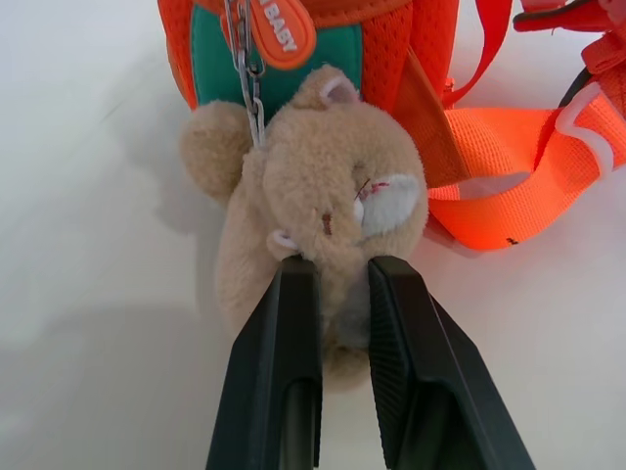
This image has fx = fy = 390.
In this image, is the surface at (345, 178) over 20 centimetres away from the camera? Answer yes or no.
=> No.
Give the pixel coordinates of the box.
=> No box in view, so I can't say.
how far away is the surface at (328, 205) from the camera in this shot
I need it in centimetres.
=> About 8.7 centimetres from the camera.
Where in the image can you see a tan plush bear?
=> (318, 200)
